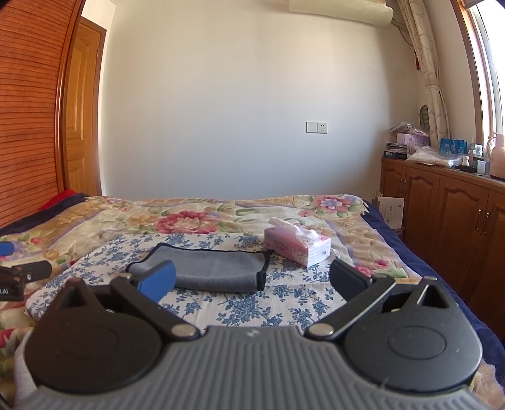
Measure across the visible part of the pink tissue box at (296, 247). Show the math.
Real span ≈ 17.5 cm
Edge pixels: (264, 241), (329, 254)
Span in the image = √((329 − 264)² + (254 − 241)²) = 66 px
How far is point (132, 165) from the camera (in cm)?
188.2
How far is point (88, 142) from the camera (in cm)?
164.9
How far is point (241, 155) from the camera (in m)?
1.822
